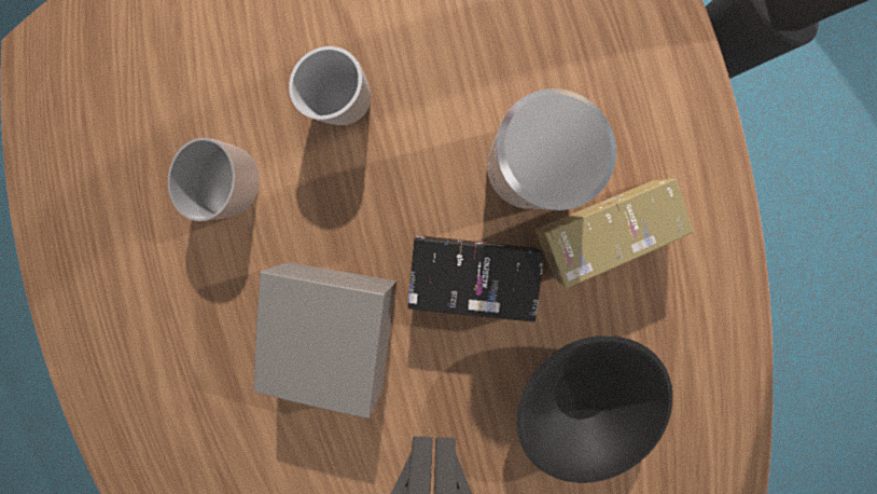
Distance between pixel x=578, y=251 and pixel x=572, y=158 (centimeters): 9.6
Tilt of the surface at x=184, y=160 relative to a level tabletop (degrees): 89
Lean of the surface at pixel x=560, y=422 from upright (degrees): 49
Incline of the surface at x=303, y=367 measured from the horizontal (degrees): 0
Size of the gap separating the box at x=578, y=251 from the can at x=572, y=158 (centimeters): 1.4
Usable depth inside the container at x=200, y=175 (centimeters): 4.3
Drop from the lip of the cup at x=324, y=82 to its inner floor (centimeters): 4.8
